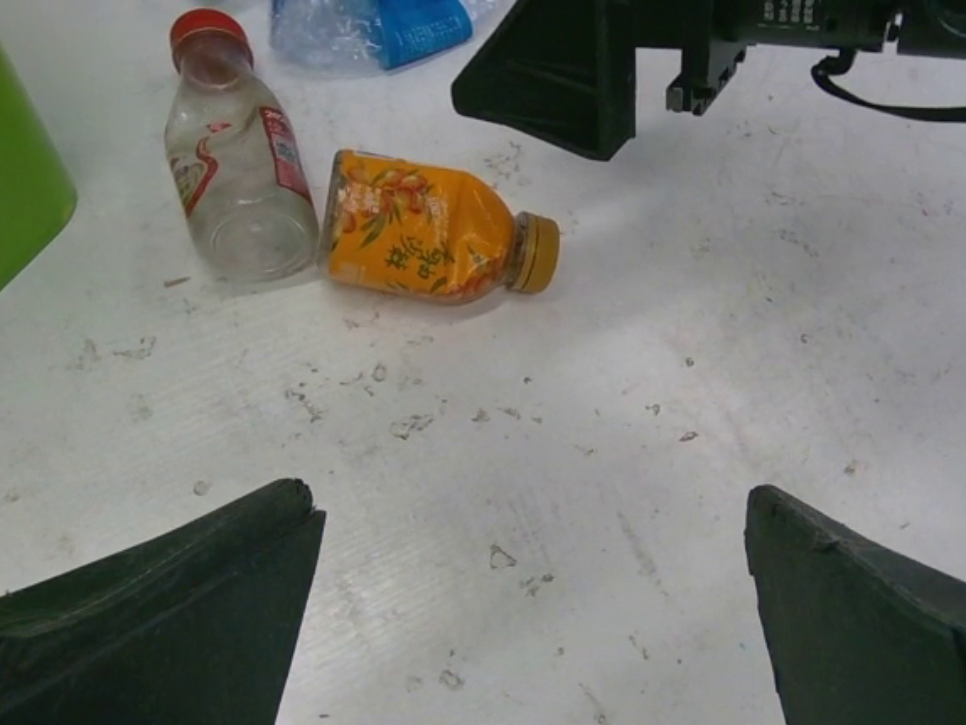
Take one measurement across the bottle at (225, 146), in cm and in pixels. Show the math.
True size: about 6.0 cm
Edge pixels: (169, 164), (290, 127)
Size in pixels = sqrt((290 - 169)^2 + (164 - 127)^2) = 127 px
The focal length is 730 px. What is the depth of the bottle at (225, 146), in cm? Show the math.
Depth = focal length * true size / size in pixels = 730 * 6.0 / 127 = 34.5 cm
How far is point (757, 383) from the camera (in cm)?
41.6
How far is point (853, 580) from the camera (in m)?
0.09
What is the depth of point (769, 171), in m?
0.47
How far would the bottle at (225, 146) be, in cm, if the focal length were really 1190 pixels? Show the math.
Depth = focal length * true size / size in pixels = 1190 * 6.0 / 127 = 56.2 cm
